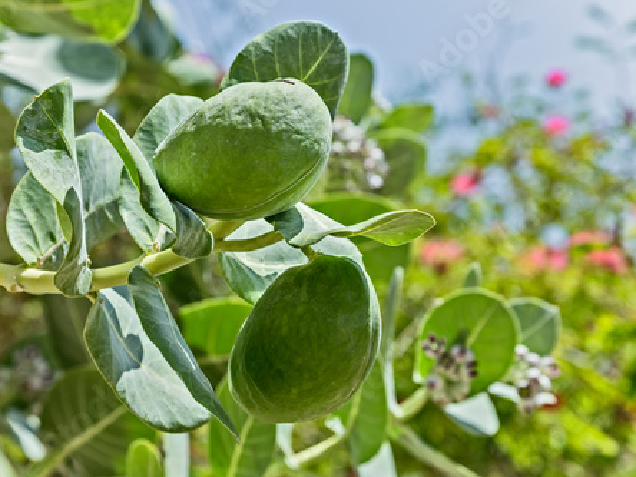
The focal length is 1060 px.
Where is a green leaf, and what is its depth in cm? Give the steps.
Location: (58, 175)
Endpoints: (43, 92), (80, 292)
Size in the image = √((80 − 43)² + (292 − 92)²) = 203 px
Real size ≈ 11.5 cm
Depth = focal length × real size / size in the image = 1060 × 11.5 / 203 = 60.0 cm
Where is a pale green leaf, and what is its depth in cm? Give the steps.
Location: (172, 341)
Endpoints: (131, 271), (237, 436)
Size in the image = √((237 − 131)² + (436 − 271)²) = 196 px
Real size ≈ 11.0 cm
Depth = focal length × real size / size in the image = 1060 × 11.0 / 196 = 59.5 cm
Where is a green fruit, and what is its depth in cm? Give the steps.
Location: (248, 151)
Endpoints: (162, 186), (330, 115)
Size in the image = √((330 − 162)² + (186 − 115)²) = 182 px
Real size ≈ 10.0 cm
Depth = focal length × real size / size in the image = 1060 × 10.0 / 182 = 58.2 cm
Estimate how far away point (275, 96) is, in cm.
57.8
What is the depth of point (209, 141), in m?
0.577
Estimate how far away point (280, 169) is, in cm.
57.3
